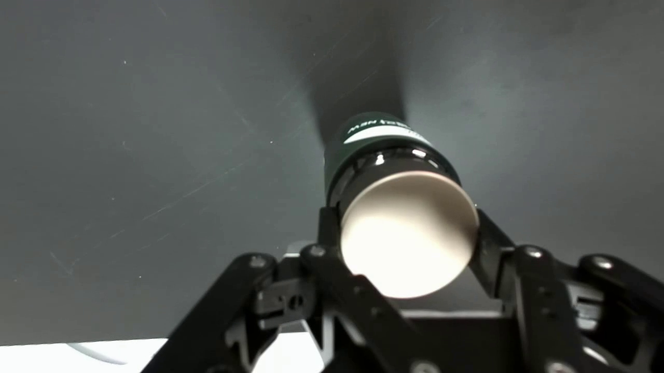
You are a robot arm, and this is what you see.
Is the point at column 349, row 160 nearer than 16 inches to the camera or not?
yes
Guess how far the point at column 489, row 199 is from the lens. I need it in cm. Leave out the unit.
30.1
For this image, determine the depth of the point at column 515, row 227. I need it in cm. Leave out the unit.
31.2
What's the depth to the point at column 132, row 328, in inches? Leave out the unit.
14.7
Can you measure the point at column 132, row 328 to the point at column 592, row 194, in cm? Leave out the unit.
42.6
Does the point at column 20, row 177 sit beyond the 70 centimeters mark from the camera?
no
